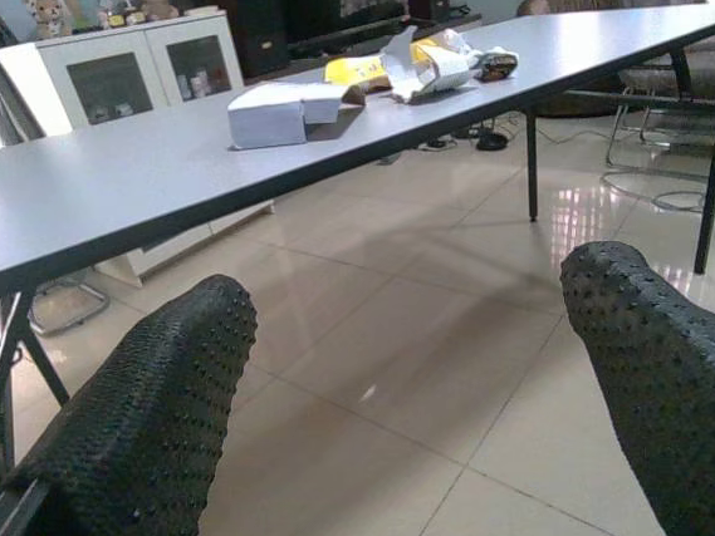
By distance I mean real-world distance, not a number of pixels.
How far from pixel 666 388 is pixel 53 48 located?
1773 mm

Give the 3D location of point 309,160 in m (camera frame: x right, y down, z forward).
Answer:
(-0.053, -0.119, 0.565)

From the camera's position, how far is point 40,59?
4.720ft

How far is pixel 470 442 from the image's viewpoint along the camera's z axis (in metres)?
1.01

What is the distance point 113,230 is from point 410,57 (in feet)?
1.65

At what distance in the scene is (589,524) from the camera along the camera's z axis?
33.05 inches

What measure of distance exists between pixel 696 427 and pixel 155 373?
6.9 cm

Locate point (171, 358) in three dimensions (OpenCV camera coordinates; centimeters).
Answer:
(-2.5, 1.2, 7.0)

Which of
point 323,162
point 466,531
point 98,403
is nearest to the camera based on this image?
point 98,403

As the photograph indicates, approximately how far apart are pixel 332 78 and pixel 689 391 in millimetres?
830

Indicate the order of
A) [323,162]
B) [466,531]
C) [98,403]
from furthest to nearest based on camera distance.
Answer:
[466,531]
[323,162]
[98,403]

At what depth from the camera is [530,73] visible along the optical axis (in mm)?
783

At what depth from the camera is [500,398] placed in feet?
3.59

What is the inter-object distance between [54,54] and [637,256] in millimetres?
1749

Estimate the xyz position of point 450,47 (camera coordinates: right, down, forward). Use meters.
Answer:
(0.150, -0.357, 0.813)

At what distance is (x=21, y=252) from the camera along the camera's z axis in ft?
1.52

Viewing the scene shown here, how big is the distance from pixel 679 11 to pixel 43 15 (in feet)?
5.88

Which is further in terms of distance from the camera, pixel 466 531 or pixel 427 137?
pixel 466 531

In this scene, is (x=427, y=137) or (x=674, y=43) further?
(x=674, y=43)

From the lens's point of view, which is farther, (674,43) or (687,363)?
(674,43)

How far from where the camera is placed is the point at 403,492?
0.94 metres

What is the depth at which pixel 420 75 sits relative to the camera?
2.351 ft

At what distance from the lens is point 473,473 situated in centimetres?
95.3
